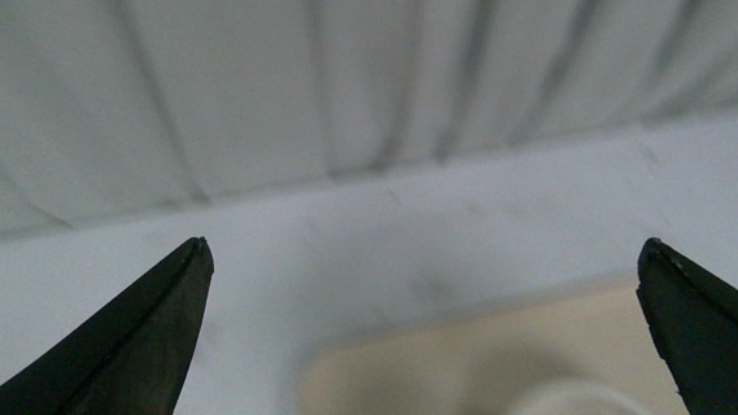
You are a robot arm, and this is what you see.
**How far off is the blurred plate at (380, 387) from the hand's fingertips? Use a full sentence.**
The blurred plate at (380, 387) lies roughly 279 mm from the fingertips.

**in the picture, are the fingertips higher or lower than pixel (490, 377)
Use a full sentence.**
In the picture, the fingertips appear higher than pixel (490, 377).

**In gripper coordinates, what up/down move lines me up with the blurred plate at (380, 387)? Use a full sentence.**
The up/down move of the end effector in its own frame that lines it up with the blurred plate at (380, 387) is 245 mm down.

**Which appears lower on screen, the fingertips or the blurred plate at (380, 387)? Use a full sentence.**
The blurred plate at (380, 387) is lower in the photo.

